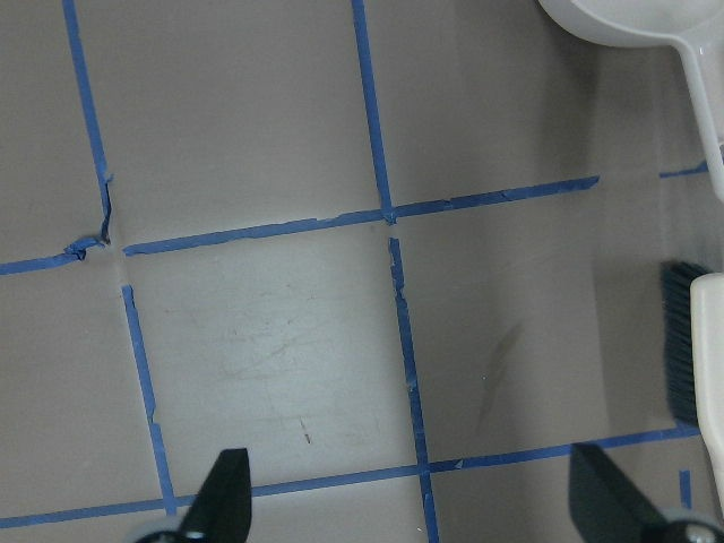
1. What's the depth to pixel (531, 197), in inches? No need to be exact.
About 18 in.
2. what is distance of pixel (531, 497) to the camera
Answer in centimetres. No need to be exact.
About 49 cm.
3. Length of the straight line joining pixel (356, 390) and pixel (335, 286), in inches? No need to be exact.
About 4 in.
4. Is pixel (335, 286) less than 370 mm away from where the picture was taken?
No.
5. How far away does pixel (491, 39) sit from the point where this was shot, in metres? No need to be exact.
About 0.44 m.
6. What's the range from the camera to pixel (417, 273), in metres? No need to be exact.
About 0.47 m.
